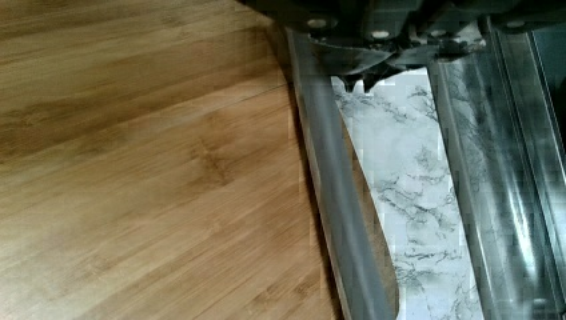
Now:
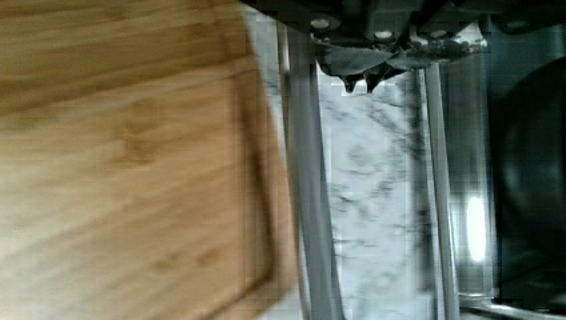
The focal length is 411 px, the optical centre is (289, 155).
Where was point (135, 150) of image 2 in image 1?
[214, 168]
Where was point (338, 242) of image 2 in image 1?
[423, 256]
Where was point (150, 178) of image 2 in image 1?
[234, 198]
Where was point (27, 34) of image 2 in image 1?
[87, 46]
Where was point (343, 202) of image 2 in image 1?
[420, 211]
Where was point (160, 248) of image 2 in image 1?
[256, 280]
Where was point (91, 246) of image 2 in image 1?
[183, 285]
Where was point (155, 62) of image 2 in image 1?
[221, 70]
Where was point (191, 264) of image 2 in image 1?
[291, 296]
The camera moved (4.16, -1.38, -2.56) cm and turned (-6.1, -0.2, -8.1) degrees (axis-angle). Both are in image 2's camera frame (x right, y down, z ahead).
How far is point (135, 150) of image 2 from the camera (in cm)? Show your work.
Same point in image 1: (214, 168)
Lens distortion: small
Without the rotation = (214, 168) rotated by (6.1, 0.2, 8.1) degrees = (217, 114)
Disparity in x = 217 - 135 = 82 px
Pixels from centre = 217 - 289 = -72 px
Depth = (focal length * move right - pixels from centre * move ahead) / disparity = (411 * 4.16 - (-72) * (-2.56)) / 82 = (1709.76 - 184.32) / 82 = 1525.44 / 82 = 18.6 cm
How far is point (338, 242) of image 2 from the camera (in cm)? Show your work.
Same point in image 1: (423, 256)
Lens distortion: small
Without the rotation = (423, 256) rotated by (6.1, 0.2, 8.1) degrees = (409, 228)
Disparity in x = 409 - 338 = 71 px
Pixels from centre = 409 - 289 = 120 px
Depth = (focal length * move right - pixels from centre * move ahead) / disparity = (411 * 4.16 - 120 * (-2.56)) / 71 = (1709.76 - (-307.2)) / 71 = 2016.96 / 71 = 28.4 cm
